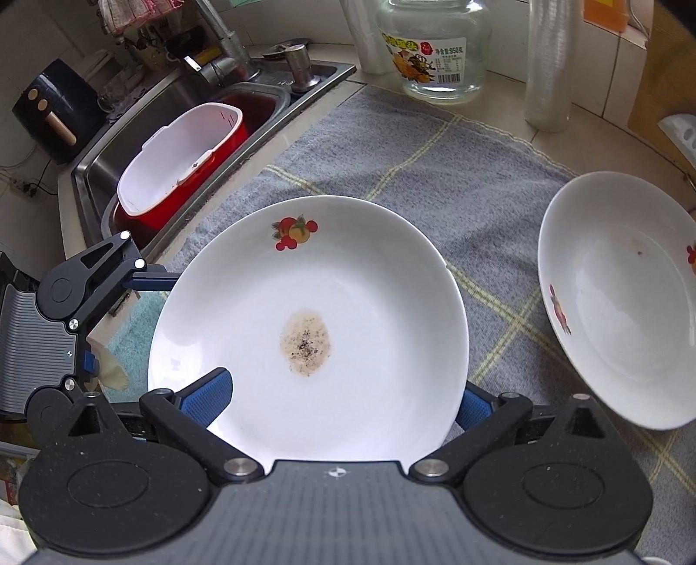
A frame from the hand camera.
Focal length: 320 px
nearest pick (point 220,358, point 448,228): point 220,358
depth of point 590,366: 5.5 inches
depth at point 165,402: 3.2 inches
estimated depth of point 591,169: 8.0 inches
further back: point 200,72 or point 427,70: point 200,72
